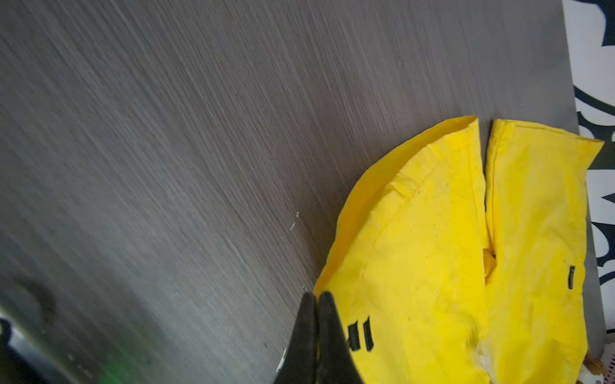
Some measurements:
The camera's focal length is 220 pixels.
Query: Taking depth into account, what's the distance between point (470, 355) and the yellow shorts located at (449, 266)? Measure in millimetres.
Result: 123 millimeters
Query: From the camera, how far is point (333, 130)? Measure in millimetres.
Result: 204 millimeters
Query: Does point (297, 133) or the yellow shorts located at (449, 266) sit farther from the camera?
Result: the yellow shorts located at (449, 266)
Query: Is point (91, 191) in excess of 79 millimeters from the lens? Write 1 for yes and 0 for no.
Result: 1
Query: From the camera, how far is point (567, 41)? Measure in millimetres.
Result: 370 millimeters
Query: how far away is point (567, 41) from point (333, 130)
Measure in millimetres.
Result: 486 millimeters
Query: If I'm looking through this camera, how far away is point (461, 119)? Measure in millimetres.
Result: 264 millimeters
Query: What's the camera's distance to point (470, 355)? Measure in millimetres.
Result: 279 millimeters
